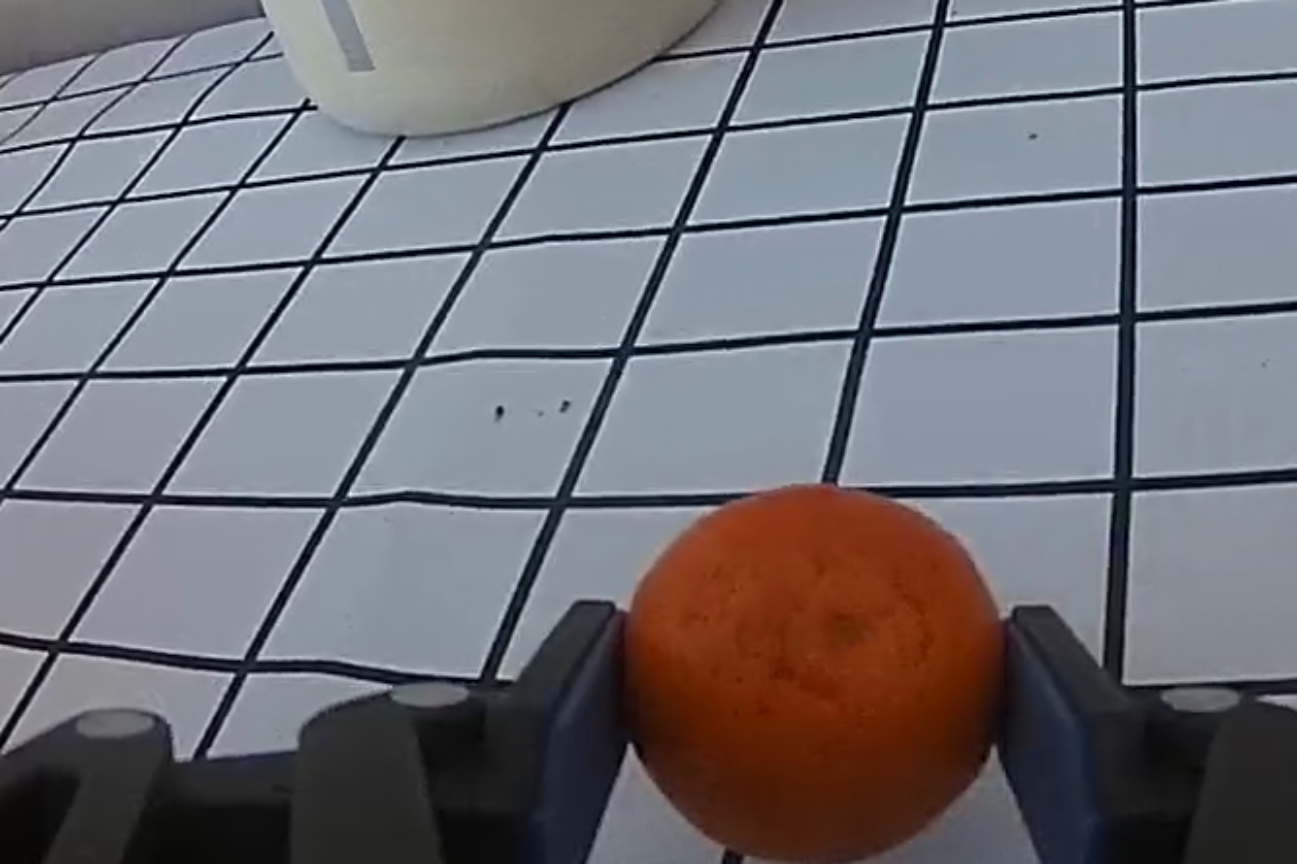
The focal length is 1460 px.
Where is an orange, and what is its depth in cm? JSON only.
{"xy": [812, 645], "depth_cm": 12.2}
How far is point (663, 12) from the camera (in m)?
0.366
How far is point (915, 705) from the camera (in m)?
0.121
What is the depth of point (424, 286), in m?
0.311
